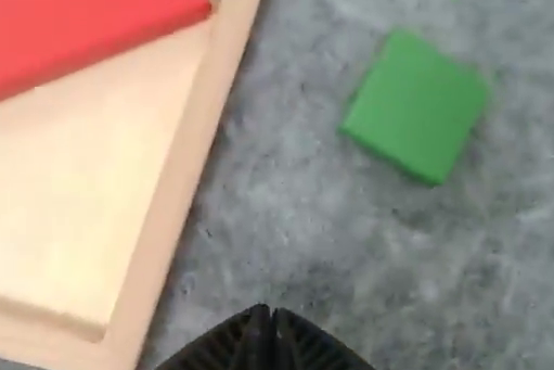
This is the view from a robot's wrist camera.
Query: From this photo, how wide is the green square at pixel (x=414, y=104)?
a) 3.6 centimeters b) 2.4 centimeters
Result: a
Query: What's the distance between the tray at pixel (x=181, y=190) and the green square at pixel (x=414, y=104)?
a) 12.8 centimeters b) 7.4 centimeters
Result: b
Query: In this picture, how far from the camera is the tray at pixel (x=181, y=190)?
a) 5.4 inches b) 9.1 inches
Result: a
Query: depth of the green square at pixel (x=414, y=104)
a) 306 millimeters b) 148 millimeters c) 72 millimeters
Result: b
